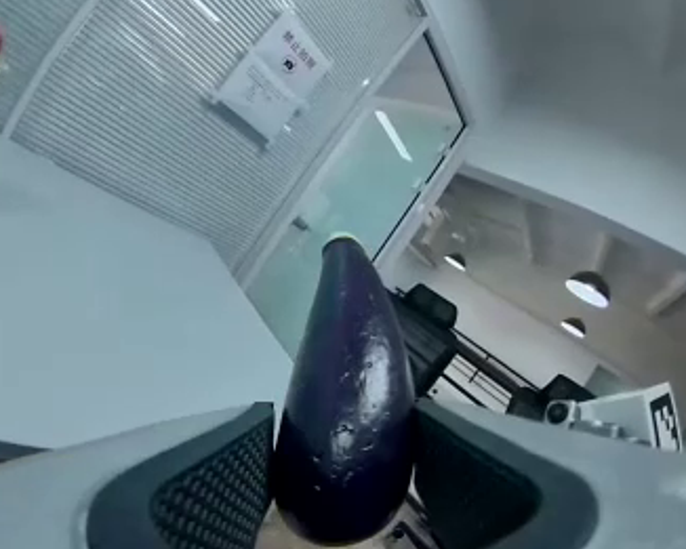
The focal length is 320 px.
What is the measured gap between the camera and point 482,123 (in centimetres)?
218.9

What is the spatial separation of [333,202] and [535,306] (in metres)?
5.432

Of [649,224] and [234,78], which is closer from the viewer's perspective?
[234,78]

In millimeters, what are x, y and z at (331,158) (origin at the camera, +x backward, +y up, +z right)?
(-1534, 585, -61)

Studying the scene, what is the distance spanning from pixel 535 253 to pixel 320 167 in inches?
231.93

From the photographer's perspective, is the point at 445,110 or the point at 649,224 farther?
the point at 445,110

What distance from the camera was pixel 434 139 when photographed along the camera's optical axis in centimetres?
213.6

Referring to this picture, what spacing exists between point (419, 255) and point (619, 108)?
4649 millimetres

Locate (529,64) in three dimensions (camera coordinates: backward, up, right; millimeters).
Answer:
(-2208, 1850, 1654)

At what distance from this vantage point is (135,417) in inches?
14.01

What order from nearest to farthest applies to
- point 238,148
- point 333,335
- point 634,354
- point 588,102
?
1. point 333,335
2. point 238,148
3. point 588,102
4. point 634,354

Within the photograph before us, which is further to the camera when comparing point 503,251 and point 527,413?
point 503,251

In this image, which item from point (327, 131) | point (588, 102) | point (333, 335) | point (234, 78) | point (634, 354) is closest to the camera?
point (333, 335)

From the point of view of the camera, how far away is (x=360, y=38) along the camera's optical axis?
4.256ft

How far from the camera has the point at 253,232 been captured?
1493 mm

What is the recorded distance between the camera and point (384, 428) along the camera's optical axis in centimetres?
9.4

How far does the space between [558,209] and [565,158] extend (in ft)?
1.128

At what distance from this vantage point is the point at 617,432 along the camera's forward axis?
16.0 centimetres

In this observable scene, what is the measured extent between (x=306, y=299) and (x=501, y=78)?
7.517 feet

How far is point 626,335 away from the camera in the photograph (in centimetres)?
493.1

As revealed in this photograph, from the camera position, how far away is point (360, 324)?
0.109 m

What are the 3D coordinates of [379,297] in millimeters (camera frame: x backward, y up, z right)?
(-117, -9, 14)

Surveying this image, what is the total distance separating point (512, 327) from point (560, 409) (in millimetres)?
6528
